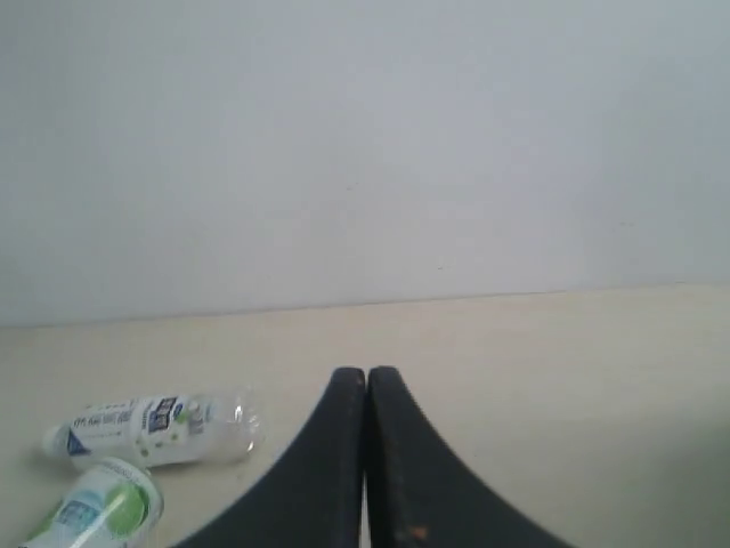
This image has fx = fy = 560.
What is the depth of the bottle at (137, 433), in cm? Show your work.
Actual size ~ 21.0 cm
Edge pixels: (43, 440), (259, 424)
Size in the image = sqrt((259 - 43)**2 + (440 - 424)**2) = 217 px
Distance from the camera = focal length * actual size / size in the image = 560 * 21.0 / 217 = 54.2 cm
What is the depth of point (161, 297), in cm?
83.7
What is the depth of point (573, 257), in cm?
66.5
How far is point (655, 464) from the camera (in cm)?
42.9
